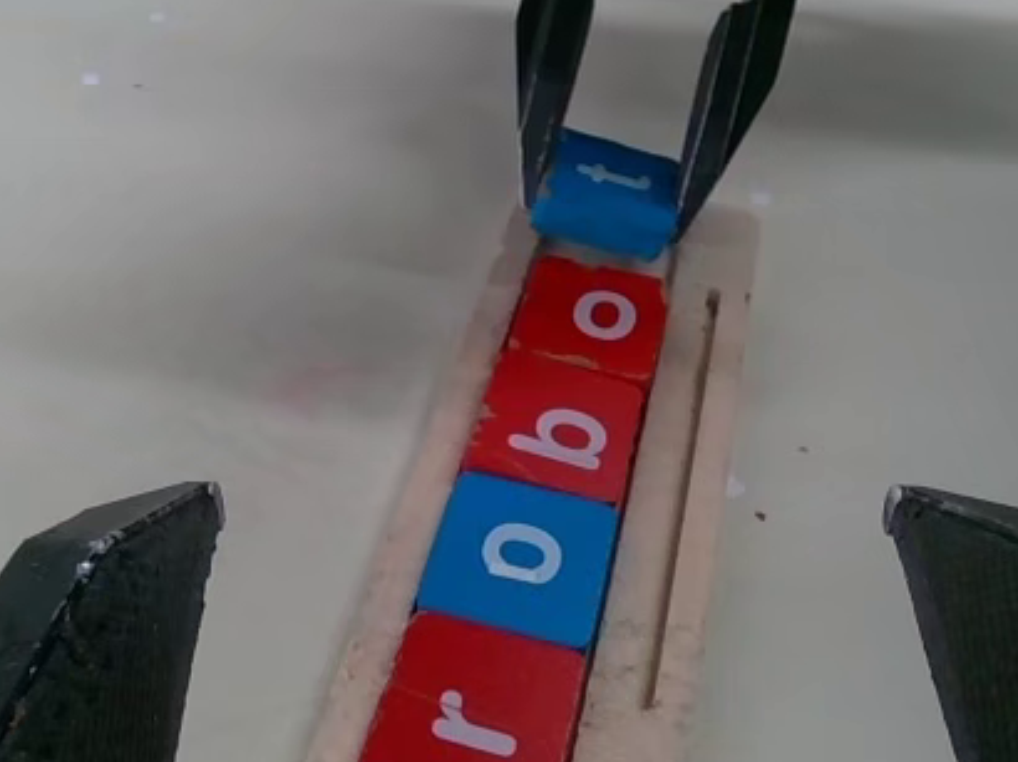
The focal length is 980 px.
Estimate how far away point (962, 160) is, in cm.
25.5
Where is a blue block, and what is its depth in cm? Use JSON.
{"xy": [520, 559], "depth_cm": 16.3}
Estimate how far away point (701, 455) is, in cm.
18.4
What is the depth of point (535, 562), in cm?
16.3
